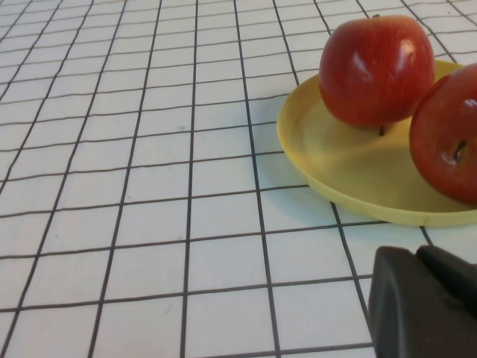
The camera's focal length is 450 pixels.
the apple seen at (376, 63) real width: 7.7 centimeters
